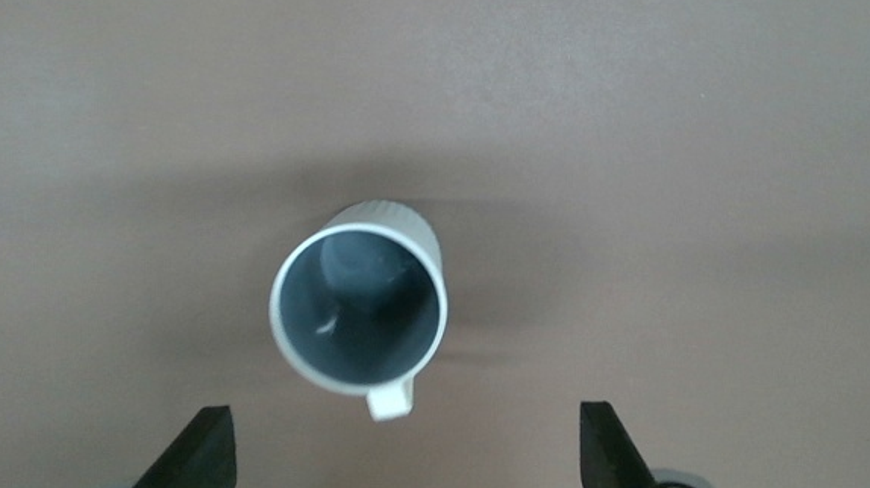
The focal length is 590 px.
Input: the cup at (358, 306) less than 0.4 m from the end effector fingertips
Reply YES or NO.
Output: YES
